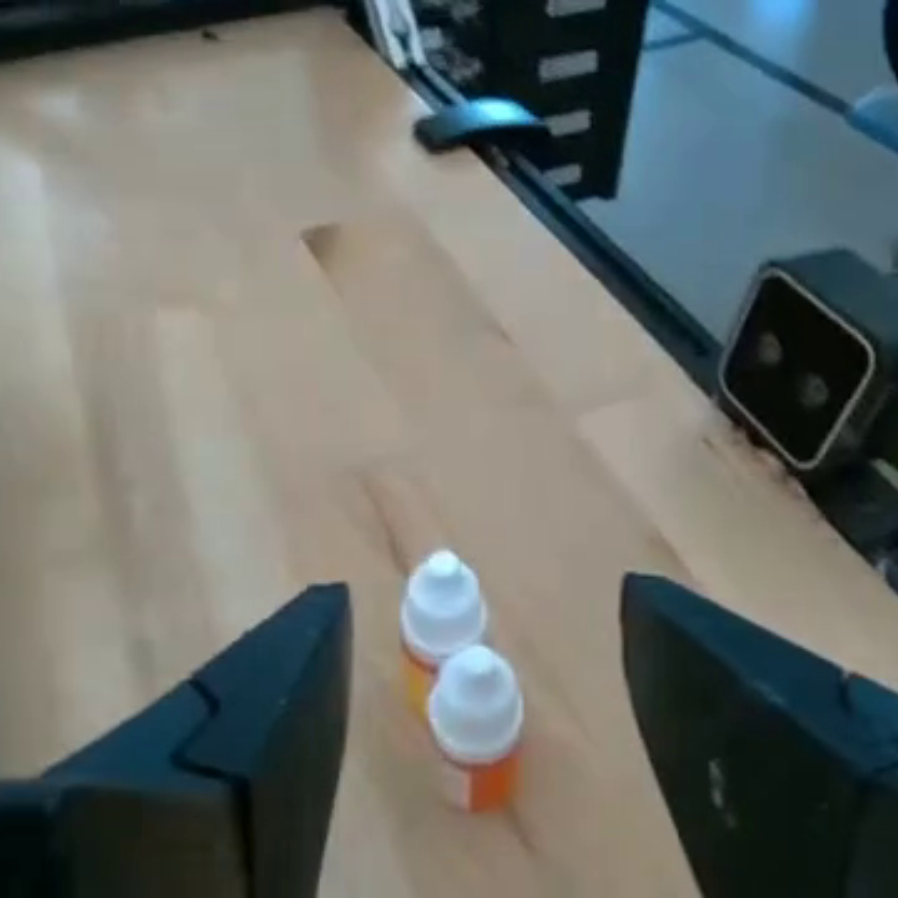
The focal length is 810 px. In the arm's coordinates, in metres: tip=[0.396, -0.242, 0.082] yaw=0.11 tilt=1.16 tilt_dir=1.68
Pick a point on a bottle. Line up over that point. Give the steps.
Bottle: pixel (475, 702)
Where the gripper would land: (464, 777)
Gap right in the picture ≈ 0.002 m
Gap up in the picture ≈ 0.008 m
Picture right, in the arm's axes = (cos(yaw), sin(yaw)) = (cos(0.11), sin(0.11)) = (0.994, 0.110)
Picture up, in the arm's axes = (-sin(yaw), cos(yaw)) = (-0.110, 0.994)
Move = gap right * picture right + gap up * picture up = 0.002 * (0.994, 0.110) + 0.008 * (-0.110, 0.994) = (0.001, 0.008) m
Target = tip + move = (0.396, -0.242) + (0.001, 0.008) = (0.397, -0.234) m
Distance to move = sqrt(0.001^2 + 0.008^2) = 0.008 m
Lined up before the move (within 0.02 m)? 0.008 < 0.02, so yes
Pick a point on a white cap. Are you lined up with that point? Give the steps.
White cap: pixel (445, 612)
Where the gripper would land: (464, 777)
Gap right in the picture ≈ -0.003 m
Gap up in the picture ≈ 0.027 m
Picture right, in the arm's axes = (cos(yaw), sin(yaw)) = (cos(0.11), sin(0.11)) = (0.994, 0.110)
Picture up, in the arm's axes = (-sin(yaw), cos(yaw)) = (-0.110, 0.994)
Move = gap right * picture right + gap up * picture up = -0.003 * (0.994, 0.110) + 0.027 * (-0.110, 0.994) = (-0.006, 0.027) m
Target = tip + move = (0.396, -0.242) + (-0.006, 0.027) = (0.390, -0.215) m
Distance to move = sqrt((-0.006)^2 + 0.027^2) = 0.028 m
Lined up (within 0.02 m)? 0.028 >= 0.02, so no
